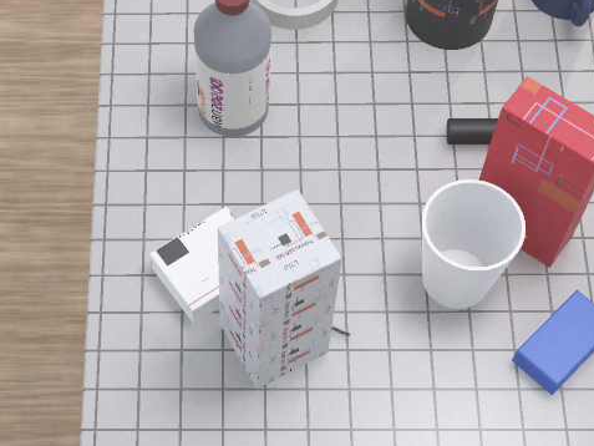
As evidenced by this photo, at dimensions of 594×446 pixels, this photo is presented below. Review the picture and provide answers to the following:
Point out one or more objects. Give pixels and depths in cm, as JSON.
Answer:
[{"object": "box", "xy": [277, 287], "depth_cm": 102.5}]

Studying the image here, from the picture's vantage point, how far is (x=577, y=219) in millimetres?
1213

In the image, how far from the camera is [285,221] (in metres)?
1.05

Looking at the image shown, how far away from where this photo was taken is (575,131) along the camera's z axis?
110.3 cm

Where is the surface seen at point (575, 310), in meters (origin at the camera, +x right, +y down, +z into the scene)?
(0.244, 0.077, 1.209)

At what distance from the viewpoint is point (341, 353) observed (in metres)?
1.21

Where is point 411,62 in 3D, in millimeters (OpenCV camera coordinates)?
(114, -160, 1356)

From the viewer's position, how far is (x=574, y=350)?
1191mm

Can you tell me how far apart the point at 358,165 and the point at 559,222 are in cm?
21.0

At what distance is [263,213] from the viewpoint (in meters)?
1.05

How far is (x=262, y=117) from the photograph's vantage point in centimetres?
130.6

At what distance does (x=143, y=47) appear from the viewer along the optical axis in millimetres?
1354
